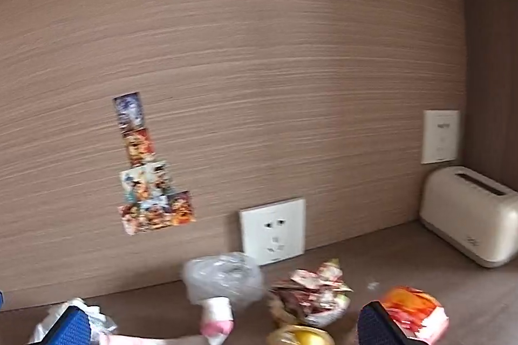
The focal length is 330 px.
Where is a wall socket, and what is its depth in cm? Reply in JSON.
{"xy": [272, 231], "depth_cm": 41.9}
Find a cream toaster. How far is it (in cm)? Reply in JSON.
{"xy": [475, 218], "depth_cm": 35.4}
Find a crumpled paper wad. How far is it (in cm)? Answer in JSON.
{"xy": [307, 296], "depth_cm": 30.9}
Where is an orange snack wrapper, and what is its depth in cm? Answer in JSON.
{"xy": [413, 312], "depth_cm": 26.2}
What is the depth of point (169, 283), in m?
0.426
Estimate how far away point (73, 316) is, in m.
0.099
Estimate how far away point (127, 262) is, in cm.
40.3
